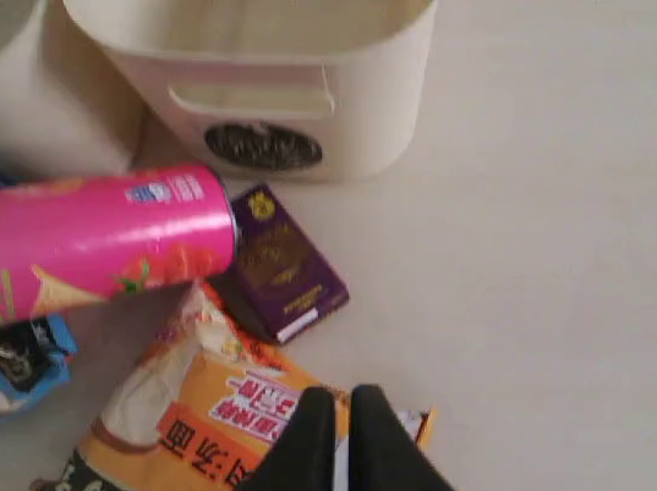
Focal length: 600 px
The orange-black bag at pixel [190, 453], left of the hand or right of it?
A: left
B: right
A
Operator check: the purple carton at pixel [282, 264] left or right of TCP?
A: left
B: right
A
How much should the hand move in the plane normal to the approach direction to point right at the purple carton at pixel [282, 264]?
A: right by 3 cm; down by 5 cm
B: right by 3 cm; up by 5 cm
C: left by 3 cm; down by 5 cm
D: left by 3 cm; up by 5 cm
C
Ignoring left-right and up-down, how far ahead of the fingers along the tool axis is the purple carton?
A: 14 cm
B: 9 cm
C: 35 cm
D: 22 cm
D
